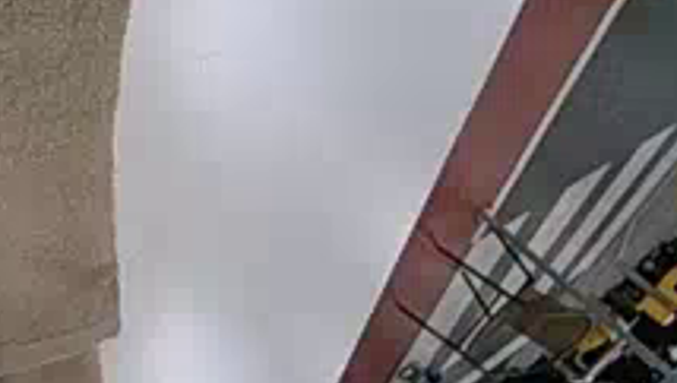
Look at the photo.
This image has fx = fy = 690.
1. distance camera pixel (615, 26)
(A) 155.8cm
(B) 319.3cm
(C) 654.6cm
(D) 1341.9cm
(B) 319.3cm
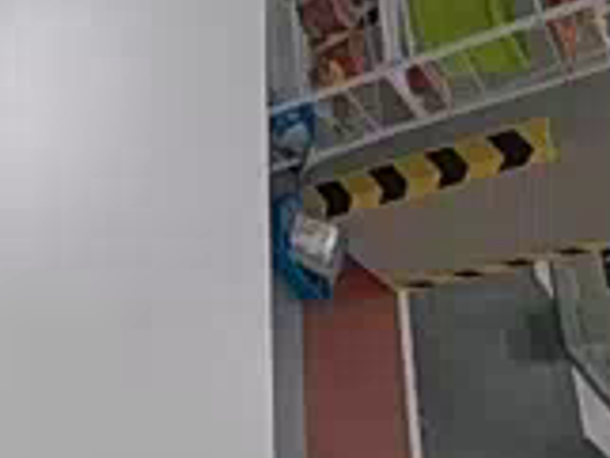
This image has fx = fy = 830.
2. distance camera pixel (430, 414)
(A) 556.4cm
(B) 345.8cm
(B) 345.8cm
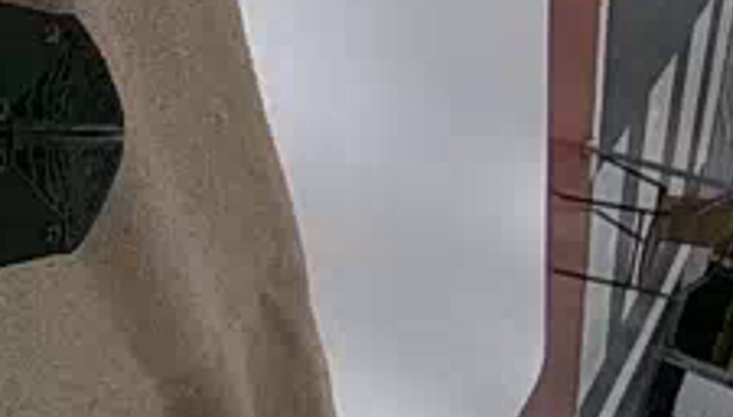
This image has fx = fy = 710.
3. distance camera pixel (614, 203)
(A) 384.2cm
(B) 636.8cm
(A) 384.2cm
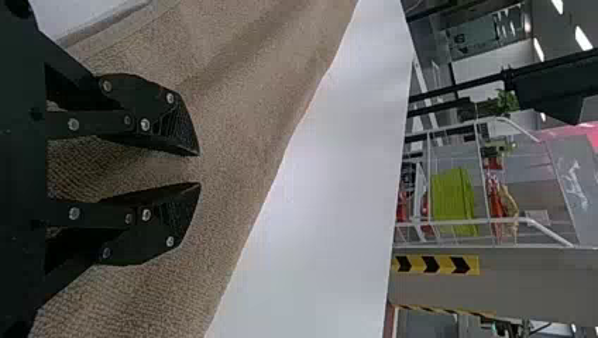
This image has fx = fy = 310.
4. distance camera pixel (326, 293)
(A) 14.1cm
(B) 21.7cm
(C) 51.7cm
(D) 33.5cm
(D) 33.5cm
